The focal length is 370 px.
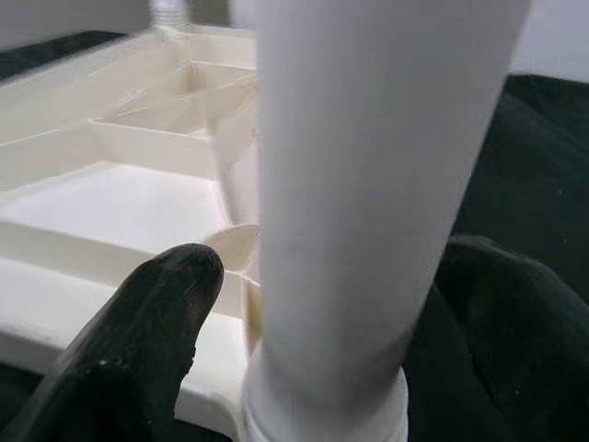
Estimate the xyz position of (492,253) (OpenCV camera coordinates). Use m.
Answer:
(0.041, 0.008, 0.077)

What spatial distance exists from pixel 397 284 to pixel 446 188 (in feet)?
0.061

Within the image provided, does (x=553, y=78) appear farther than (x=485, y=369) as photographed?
Yes

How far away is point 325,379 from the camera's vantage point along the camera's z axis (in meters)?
0.077

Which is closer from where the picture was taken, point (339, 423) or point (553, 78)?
point (339, 423)

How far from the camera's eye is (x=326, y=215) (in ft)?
0.190

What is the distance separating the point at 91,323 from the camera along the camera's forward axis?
0.062 metres

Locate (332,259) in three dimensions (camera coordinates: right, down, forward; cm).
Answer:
(0.6, 0.7, 6.1)

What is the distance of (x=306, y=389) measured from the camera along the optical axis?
0.080 m

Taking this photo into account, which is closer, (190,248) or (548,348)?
(548,348)

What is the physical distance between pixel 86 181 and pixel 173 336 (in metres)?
0.263

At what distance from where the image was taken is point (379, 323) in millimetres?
69

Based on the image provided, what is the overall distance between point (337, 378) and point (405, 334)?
0.017 metres

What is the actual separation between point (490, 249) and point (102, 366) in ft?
0.249

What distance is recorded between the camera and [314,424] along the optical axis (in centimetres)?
8.5

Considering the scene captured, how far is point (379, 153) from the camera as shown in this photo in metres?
0.053

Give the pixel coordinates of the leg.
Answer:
[368, 166]

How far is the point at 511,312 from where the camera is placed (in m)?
0.069
